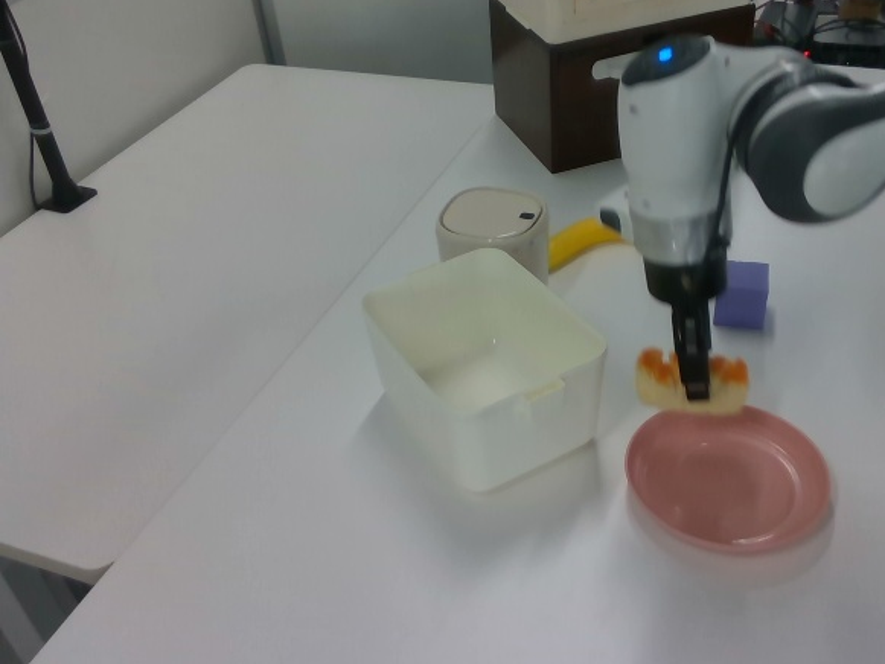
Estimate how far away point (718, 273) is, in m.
0.82
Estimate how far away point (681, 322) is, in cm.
84.7
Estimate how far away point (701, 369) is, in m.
0.85
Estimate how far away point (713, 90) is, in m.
0.72
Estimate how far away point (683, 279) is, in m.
0.82
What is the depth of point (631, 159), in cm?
75.9
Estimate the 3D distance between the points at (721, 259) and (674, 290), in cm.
4.9
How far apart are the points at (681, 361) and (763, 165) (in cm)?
22.2
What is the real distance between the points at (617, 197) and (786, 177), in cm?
19.6
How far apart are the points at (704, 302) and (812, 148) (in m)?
0.21
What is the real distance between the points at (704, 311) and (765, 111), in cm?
22.3
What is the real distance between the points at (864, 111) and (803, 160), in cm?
5.4
